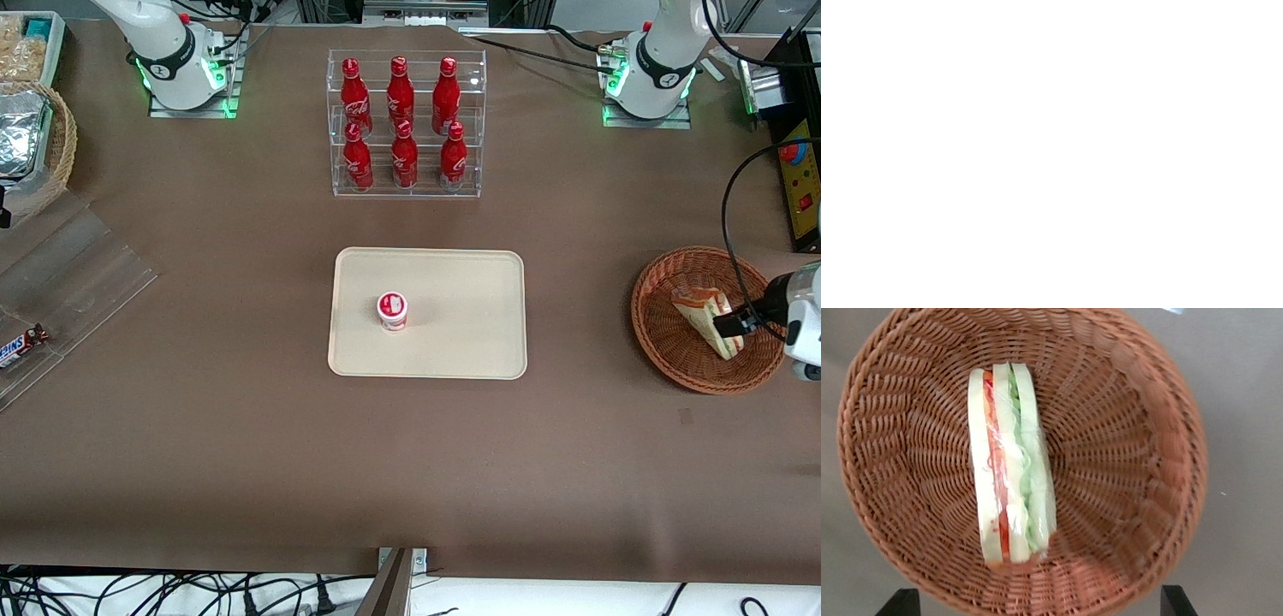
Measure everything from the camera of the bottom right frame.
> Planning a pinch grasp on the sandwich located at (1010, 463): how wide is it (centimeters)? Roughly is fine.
5
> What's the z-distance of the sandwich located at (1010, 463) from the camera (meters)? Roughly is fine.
0.28
